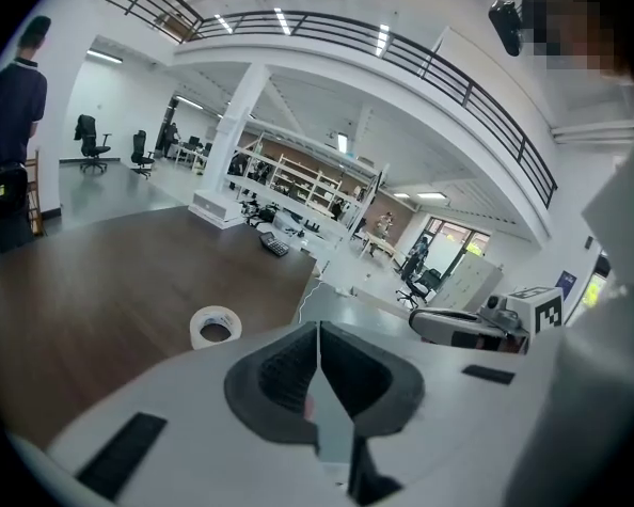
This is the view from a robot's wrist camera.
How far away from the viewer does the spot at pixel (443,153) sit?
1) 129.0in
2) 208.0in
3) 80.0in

3)

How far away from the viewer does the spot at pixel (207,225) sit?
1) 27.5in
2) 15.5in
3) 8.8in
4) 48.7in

1)

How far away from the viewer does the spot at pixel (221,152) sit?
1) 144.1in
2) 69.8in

2)

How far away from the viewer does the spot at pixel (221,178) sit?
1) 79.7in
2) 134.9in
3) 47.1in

1)

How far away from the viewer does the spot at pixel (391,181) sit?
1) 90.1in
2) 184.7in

2)

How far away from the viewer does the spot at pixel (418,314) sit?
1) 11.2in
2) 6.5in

2)

